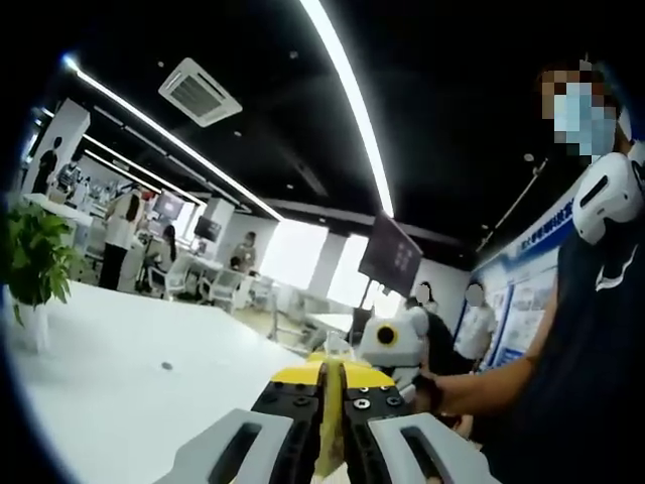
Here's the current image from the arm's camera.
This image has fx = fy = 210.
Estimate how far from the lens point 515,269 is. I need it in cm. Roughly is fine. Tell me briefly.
Point 515,269 lies at roughly 197 cm from the camera.
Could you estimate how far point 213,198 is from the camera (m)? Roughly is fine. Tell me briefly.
The distance between the lens and point 213,198 is 5.57 m.
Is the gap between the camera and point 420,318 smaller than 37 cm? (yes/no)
Yes.
